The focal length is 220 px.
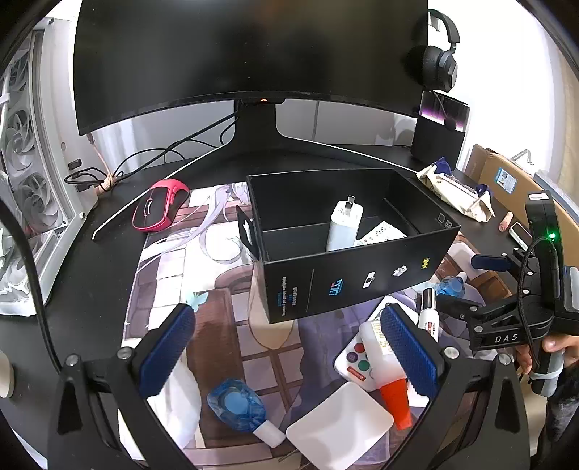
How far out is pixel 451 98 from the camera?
32.6 centimetres

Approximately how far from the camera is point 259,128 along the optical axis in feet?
1.40

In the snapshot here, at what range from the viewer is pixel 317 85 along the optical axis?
0.890ft

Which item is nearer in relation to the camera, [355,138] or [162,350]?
[162,350]

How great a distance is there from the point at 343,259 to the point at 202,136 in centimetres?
44.4

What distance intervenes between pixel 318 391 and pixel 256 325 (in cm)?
7.2

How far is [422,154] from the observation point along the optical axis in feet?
1.49

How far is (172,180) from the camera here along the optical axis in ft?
0.92

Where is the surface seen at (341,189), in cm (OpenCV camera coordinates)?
(5.9, -5.7, 23.8)

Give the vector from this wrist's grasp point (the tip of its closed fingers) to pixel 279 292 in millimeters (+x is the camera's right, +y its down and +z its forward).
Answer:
(-5, -1, 10)

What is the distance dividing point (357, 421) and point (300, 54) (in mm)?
396

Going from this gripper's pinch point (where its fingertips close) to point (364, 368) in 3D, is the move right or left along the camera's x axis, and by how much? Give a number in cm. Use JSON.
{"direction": "right", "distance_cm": 5.4}

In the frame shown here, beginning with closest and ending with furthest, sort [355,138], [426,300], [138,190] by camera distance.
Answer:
[426,300] < [138,190] < [355,138]

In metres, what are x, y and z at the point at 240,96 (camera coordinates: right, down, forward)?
(-0.066, -0.201, 0.258)

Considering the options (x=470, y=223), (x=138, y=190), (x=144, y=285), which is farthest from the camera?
(x=138, y=190)

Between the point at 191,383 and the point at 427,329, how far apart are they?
0.18 metres

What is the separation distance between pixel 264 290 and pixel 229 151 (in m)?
0.38

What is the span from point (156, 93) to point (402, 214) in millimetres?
358

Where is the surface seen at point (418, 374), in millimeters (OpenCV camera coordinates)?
(49, 51, 62)

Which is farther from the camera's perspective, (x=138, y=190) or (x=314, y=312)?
(x=138, y=190)

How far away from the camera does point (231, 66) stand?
0.22 metres

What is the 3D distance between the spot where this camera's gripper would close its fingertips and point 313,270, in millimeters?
23

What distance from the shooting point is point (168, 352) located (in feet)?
0.24

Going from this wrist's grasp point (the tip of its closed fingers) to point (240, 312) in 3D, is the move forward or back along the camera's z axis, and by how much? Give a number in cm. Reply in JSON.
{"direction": "forward", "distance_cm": 4.6}

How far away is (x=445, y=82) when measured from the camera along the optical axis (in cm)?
24.3

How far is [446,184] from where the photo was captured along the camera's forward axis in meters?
0.33

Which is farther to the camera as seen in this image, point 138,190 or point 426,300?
point 138,190
